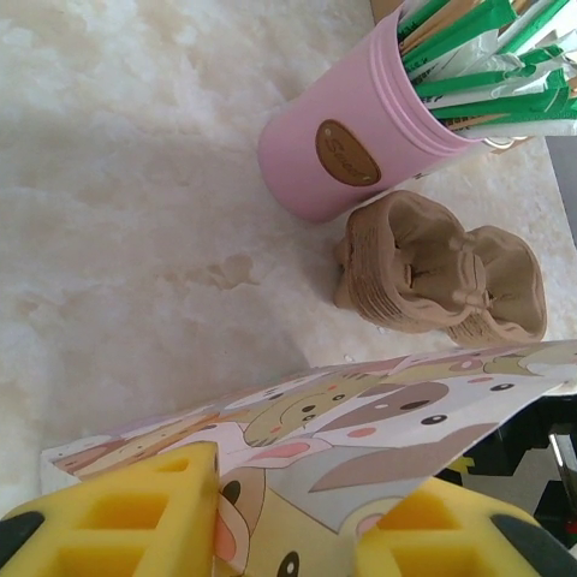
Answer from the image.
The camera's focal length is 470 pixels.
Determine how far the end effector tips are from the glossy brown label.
27.9 cm

